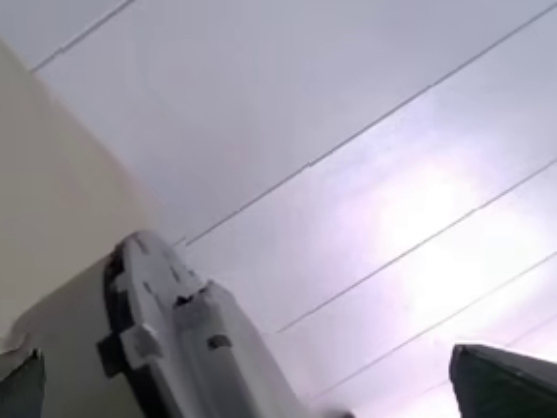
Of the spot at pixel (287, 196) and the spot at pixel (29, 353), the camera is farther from the spot at pixel (287, 196).
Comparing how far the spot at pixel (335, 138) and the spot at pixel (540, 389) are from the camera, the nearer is the spot at pixel (540, 389).
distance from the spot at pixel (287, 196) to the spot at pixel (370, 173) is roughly 118 millimeters
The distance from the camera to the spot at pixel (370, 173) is 1071 millimeters.
